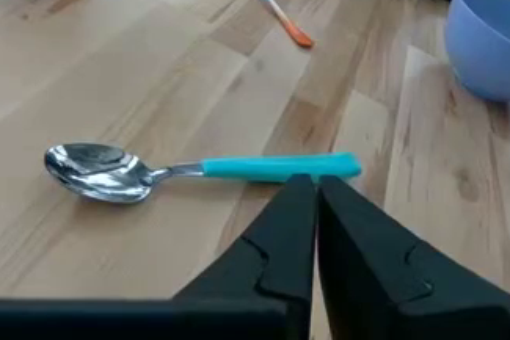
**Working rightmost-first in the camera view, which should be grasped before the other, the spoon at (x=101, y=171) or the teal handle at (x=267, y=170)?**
The teal handle.

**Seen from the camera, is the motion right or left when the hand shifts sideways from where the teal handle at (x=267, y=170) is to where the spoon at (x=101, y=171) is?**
Left.

